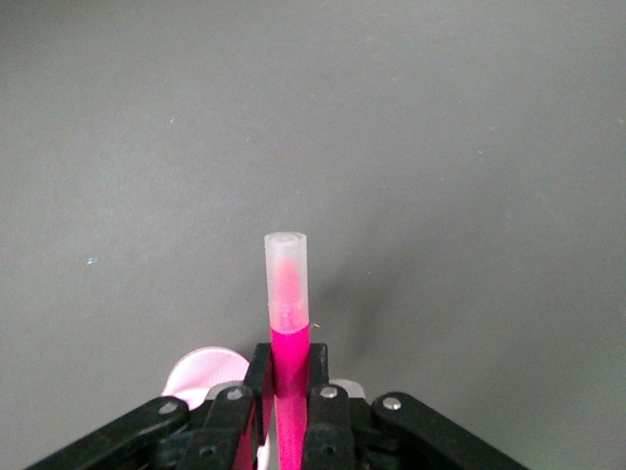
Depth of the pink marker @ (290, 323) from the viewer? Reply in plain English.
The depth of the pink marker @ (290, 323) is 14.4 centimeters.
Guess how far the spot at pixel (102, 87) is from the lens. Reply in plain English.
Relative to the camera, the spot at pixel (102, 87) sits at a depth of 31.7 centimeters.
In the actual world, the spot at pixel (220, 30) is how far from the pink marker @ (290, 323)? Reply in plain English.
A straight line from the spot at pixel (220, 30) to the pink marker @ (290, 323) would be 29.7 centimeters long.
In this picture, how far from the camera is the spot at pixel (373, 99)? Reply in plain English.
In this image, the depth of the spot at pixel (373, 99) is roughly 35.9 centimeters.
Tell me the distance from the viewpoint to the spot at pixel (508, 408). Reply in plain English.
The spot at pixel (508, 408) sits 39.2 centimeters from the camera.
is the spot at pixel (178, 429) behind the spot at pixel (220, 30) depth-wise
no
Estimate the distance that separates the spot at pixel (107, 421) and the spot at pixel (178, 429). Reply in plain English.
The spot at pixel (178, 429) lies at a distance from the spot at pixel (107, 421) of about 27.7 centimeters.
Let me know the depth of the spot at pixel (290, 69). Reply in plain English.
From the viewpoint of this photo, the spot at pixel (290, 69) is 34.4 centimeters away.
